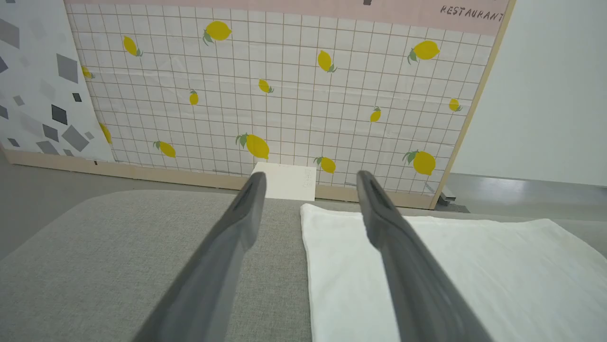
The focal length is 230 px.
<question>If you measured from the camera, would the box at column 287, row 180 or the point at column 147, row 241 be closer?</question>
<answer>The point at column 147, row 241</answer>
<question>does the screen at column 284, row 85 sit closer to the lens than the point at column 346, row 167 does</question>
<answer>Yes</answer>
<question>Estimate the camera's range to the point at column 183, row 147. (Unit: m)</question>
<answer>0.875 m</answer>
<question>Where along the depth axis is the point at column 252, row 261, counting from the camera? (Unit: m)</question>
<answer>0.242 m</answer>
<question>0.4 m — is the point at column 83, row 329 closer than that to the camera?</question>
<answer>Yes</answer>
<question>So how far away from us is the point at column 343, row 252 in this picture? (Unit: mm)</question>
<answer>256 mm</answer>
